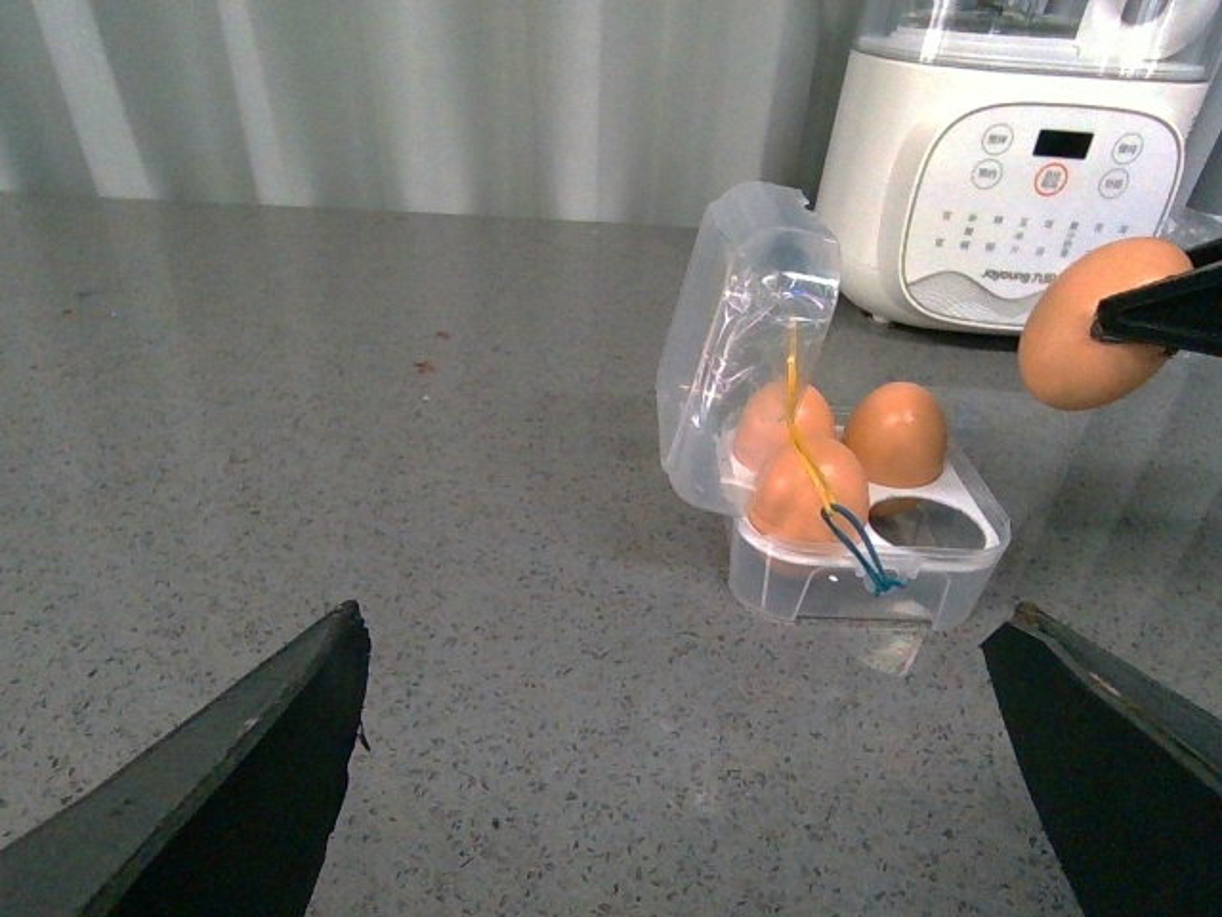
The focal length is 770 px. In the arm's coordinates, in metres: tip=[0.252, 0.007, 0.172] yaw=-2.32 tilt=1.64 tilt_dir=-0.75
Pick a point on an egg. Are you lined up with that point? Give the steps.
Egg: at (1087, 321)
Spot straight below the gripper: below the picture
Error right in the picture ~ 0.139 m
Error up in the picture ~ 0.147 m
Picture right, in the arm's axes = (cos(yaw), sin(yaw)) = (cos(-2.32), sin(-2.32)) = (-0.681, -0.732)
Picture up, in the arm's axes = (-sin(yaw), cos(yaw)) = (0.732, -0.681)
Move = error right * picture right + error up * picture up = 0.139 * (-0.681, -0.732) + 0.147 * (0.732, -0.681) = (0.013, -0.202) m
New position = tip + move = (0.252, 0.007) + (0.013, -0.202) = (0.265, -0.195) m
Distance to move = sqrt(0.013**2 + (-0.202)**2) = 0.202 m
Lined up (within 0.02 m)? 0.202 >= 0.02, so no
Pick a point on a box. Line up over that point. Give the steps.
Box: at (818, 581)
Spot straight below the gripper: below the picture
Error right in the picture ~ 0.067 m
Error up in the picture ~ 0.140 m
Picture right, in the arm's axes = (cos(yaw), sin(yaw)) = (cos(-2.32), sin(-2.32)) = (-0.681, -0.732)
Picture up, in the arm's axes = (-sin(yaw), cos(yaw)) = (0.732, -0.681)
Move = error right * picture right + error up * picture up = 0.067 * (-0.681, -0.732) + 0.140 * (0.732, -0.681) = (0.057, -0.144) m
New position = tip + move = (0.252, 0.007) + (0.057, -0.144) = (0.309, -0.137) m
Distance to move = sqrt(0.057**2 + (-0.144)**2) = 0.155 m
Already lined up (within 0.02 m)? 0.155 >= 0.02, so no
